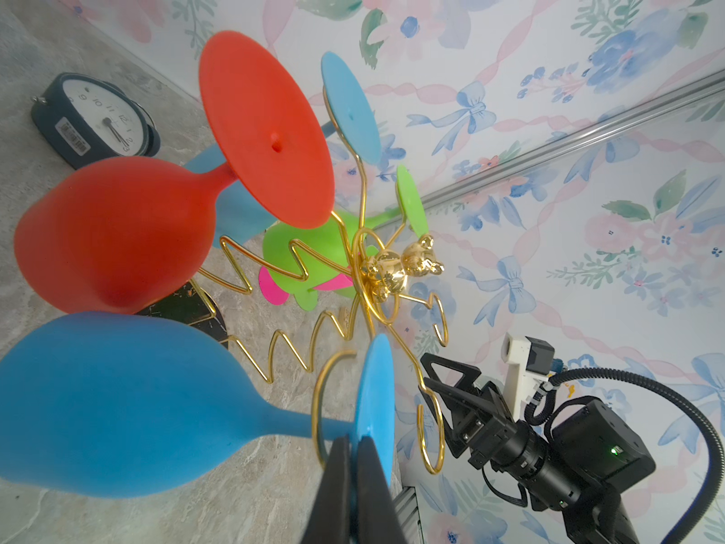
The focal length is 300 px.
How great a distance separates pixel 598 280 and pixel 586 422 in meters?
0.500

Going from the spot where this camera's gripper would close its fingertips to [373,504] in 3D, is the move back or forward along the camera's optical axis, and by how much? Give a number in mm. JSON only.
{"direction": "back", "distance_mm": 27}

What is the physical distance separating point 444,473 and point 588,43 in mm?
914

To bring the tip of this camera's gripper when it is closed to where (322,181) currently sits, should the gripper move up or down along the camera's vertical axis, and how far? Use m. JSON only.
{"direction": "up", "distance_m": 0.094}

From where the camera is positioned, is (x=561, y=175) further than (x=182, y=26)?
Yes

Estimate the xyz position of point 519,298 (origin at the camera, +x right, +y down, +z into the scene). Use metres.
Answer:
(0.393, 0.065, 0.783)

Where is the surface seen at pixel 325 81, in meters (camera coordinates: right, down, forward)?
(-0.024, -0.112, 0.195)

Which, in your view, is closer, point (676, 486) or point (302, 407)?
point (302, 407)

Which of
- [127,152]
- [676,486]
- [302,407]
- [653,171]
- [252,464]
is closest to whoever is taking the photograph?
[127,152]

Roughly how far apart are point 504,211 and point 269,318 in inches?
26.53

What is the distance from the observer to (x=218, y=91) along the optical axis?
10.2 centimetres

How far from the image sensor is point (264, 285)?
20.39 inches

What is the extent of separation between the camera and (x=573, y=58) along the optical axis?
0.585m

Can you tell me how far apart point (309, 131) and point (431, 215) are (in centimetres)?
83.6

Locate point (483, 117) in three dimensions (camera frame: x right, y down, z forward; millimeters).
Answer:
(262, -314, 684)

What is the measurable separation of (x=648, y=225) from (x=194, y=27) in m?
0.923

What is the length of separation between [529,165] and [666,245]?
0.328m

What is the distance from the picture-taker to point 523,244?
0.807 metres

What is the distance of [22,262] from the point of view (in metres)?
0.159

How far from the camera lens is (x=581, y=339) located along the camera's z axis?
2.302ft

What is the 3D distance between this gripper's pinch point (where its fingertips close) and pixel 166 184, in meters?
0.143

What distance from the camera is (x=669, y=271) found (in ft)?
2.152

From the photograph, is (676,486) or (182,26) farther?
(676,486)

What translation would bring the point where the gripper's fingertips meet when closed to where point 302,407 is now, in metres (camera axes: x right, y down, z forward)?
(-0.103, 0.170, 0.436)

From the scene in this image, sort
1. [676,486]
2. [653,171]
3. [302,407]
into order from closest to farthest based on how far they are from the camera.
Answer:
[302,407] < [676,486] < [653,171]

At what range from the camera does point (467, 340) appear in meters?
0.824

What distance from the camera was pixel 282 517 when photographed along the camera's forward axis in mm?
435
